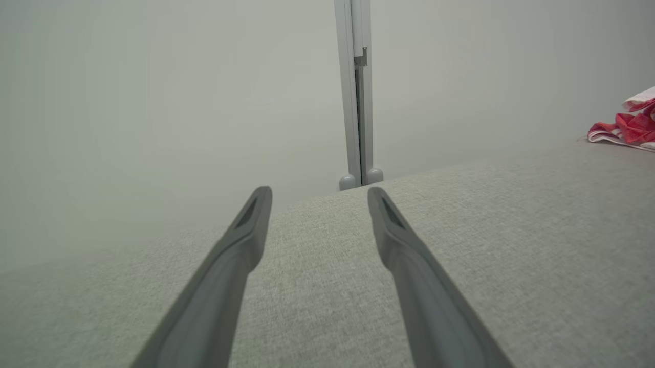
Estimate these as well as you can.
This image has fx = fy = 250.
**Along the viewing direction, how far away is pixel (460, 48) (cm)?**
54.3

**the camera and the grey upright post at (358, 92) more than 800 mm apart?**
no

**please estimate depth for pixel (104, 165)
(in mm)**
437

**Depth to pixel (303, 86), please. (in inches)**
18.9

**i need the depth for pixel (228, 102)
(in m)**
0.456

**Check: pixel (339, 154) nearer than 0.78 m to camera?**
yes

